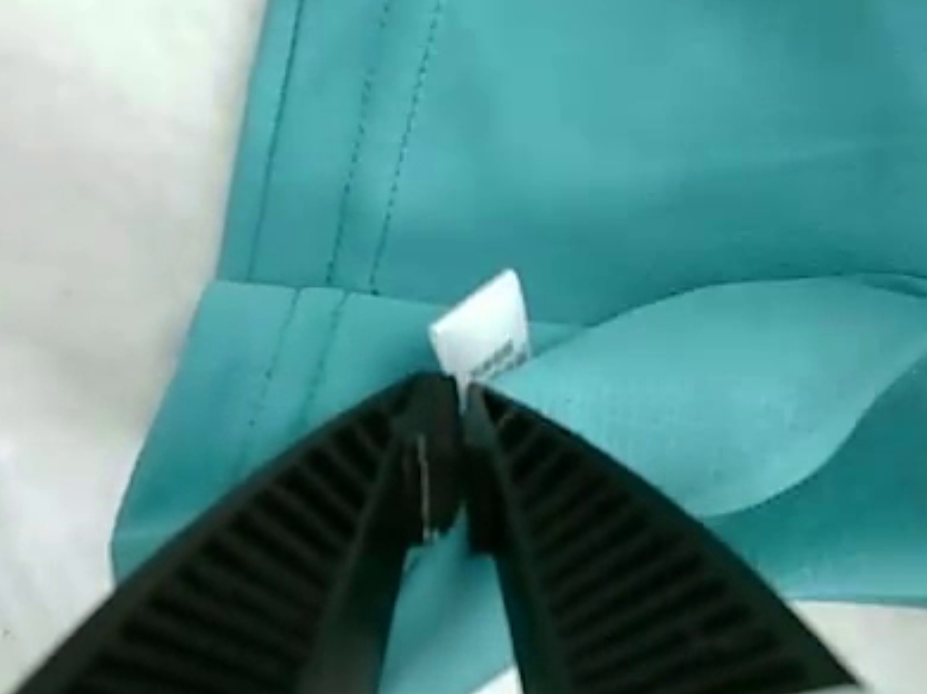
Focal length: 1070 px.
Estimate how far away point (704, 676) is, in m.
0.08
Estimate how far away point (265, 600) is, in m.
0.09
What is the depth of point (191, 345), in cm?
17.0
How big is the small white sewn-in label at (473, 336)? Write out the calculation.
Actual span ≈ 1.6 cm
Endpoints: (437, 355), (524, 311)
Apparent span = √((524 − 437)² + (355 − 311)²) = 97 px
